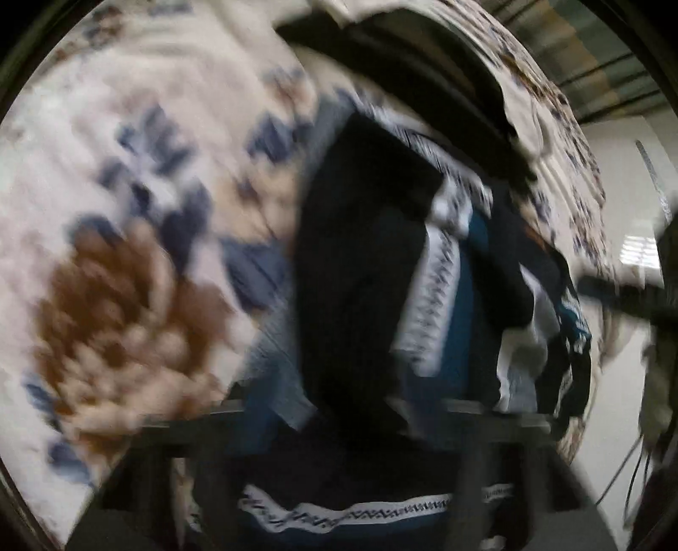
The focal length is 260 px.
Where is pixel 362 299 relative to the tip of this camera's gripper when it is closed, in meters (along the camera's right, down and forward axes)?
(0.012, -0.030, 0.006)

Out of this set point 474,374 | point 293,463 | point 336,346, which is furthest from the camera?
point 474,374

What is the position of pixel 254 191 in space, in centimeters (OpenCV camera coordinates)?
(-4.8, -5.4, 13.1)

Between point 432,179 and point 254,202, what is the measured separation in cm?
11.9

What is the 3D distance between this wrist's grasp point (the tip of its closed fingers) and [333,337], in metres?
0.011

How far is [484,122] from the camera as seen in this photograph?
181mm

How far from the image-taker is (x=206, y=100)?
118mm

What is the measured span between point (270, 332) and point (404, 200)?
4.42 inches

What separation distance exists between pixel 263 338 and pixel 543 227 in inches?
13.88

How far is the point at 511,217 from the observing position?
212 mm

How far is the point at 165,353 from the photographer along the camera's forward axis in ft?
0.348

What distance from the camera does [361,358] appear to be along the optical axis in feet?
0.418

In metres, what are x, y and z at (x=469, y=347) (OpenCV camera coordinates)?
(0.090, 0.041, 0.163)

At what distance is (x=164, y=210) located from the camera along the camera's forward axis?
0.362ft

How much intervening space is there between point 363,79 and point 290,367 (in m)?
0.234

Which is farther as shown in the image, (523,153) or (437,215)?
(523,153)

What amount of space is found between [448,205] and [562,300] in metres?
0.249

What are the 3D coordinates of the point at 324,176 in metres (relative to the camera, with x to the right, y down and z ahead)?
(-0.009, -0.068, 0.146)

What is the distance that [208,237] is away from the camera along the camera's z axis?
4.71 inches

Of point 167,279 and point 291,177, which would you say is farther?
point 291,177

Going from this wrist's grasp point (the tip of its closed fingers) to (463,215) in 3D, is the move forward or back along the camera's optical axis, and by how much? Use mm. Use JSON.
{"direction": "forward", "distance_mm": 41}

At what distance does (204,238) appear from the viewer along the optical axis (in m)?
0.119

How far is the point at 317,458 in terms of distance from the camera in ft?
0.352

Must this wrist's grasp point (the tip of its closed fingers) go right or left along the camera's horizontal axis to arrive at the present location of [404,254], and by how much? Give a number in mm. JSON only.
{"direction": "right", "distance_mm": 37}

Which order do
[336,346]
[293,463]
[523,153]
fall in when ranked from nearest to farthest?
[293,463] → [336,346] → [523,153]

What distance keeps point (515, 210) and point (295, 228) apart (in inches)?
9.55

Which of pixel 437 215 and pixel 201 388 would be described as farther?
pixel 437 215
